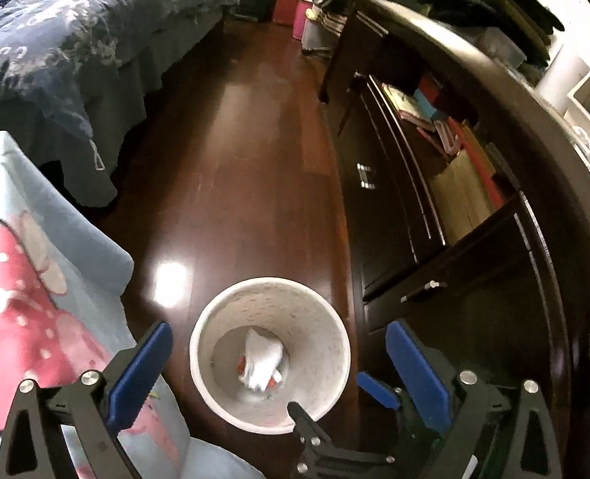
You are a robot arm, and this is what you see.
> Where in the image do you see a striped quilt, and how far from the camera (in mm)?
not in view
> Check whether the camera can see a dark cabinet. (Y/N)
Y
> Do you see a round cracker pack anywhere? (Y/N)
N
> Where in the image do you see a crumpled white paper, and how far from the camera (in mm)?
(263, 354), 494 millimetres
